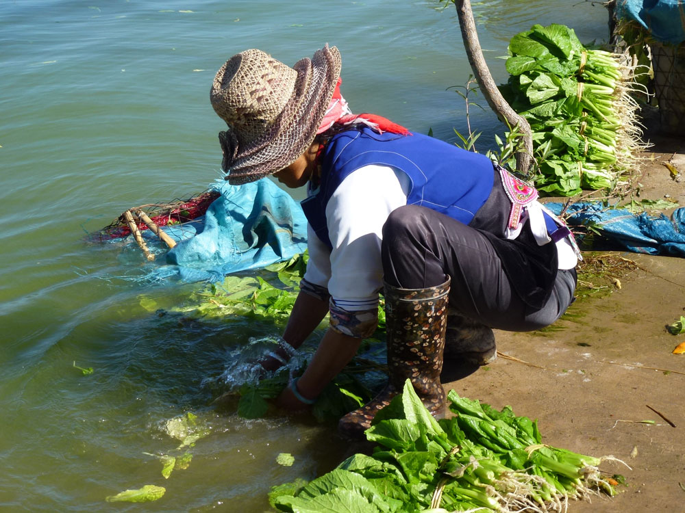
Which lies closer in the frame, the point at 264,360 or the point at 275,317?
the point at 264,360

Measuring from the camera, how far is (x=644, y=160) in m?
4.88

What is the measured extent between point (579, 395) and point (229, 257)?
2.41m

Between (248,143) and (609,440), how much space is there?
5.12 ft

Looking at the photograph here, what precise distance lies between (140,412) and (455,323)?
135 cm

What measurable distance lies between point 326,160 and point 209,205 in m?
2.59

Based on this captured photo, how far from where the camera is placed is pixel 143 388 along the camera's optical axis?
3021 millimetres

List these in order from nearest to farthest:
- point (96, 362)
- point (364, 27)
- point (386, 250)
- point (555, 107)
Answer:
point (386, 250) → point (96, 362) → point (555, 107) → point (364, 27)

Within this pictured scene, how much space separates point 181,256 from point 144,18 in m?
8.29

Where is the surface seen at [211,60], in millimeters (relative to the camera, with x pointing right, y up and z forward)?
(-1699, 2541, 8852)

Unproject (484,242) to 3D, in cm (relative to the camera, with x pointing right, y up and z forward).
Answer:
(48, 5, 231)

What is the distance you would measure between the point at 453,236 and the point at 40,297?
2849mm

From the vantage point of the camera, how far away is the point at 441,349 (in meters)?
2.37

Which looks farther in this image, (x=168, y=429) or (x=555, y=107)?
(x=555, y=107)

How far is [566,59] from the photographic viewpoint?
4.55 meters

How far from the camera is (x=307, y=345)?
3250mm

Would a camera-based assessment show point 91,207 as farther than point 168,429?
Yes

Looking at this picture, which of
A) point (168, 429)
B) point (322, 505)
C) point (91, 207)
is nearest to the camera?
point (322, 505)

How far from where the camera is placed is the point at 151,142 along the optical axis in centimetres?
662

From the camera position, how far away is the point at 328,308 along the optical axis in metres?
2.77

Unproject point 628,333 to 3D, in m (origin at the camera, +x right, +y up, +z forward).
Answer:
(1.22, -0.33, 2.91)

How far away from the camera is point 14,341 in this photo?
11.7 feet

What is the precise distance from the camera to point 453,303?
2445mm
